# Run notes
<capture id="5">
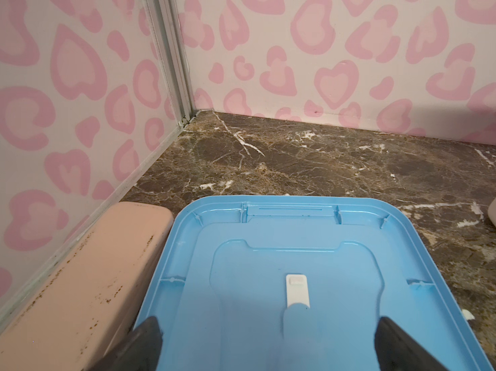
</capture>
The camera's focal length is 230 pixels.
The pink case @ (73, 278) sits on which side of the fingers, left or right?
left

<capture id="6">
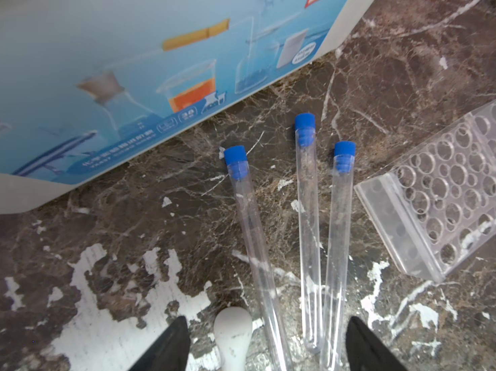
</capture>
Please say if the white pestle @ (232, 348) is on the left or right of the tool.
left

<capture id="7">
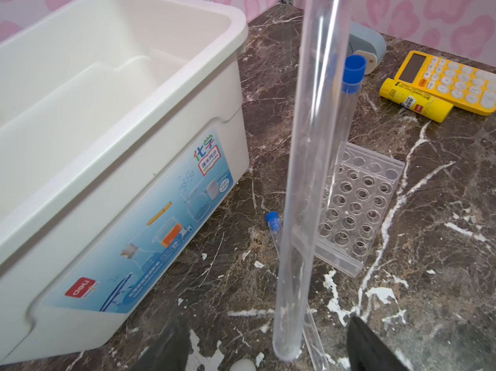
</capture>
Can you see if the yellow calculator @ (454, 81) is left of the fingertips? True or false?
false

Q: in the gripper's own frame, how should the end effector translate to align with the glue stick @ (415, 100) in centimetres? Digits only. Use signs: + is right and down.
(+21.9, -6.2)

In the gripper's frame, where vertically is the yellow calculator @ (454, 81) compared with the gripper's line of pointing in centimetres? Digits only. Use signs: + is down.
-8.5

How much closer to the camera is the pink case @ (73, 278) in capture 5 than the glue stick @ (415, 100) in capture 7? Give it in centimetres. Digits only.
14.6

